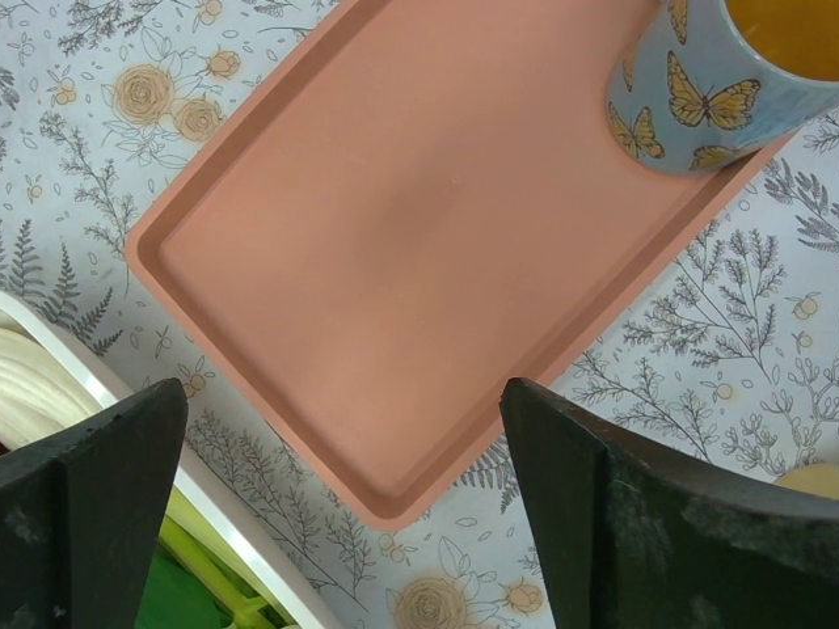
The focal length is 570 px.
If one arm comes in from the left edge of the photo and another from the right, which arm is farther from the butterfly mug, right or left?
left
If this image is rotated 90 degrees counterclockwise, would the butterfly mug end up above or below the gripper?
above
